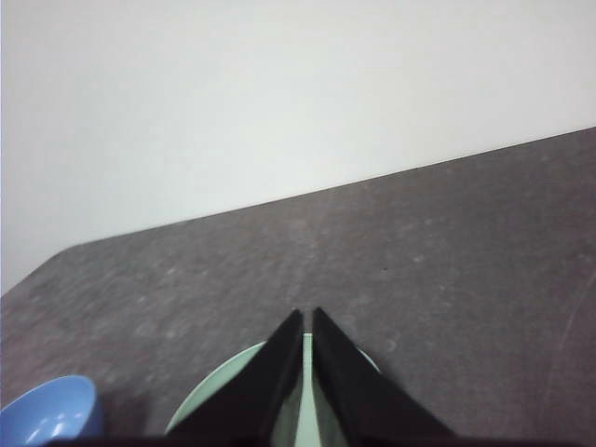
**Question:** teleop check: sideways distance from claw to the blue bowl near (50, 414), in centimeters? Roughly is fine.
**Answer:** Close to 27 centimeters to the left.

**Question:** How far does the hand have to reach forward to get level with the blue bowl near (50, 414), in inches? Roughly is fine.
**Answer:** I'd say 9 inches.

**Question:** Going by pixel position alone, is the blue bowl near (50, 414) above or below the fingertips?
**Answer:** In the frame, the blue bowl near (50, 414) is below the fingertips.

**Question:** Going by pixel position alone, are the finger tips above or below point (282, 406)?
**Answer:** The finger tips appear above point (282, 406) in the image.

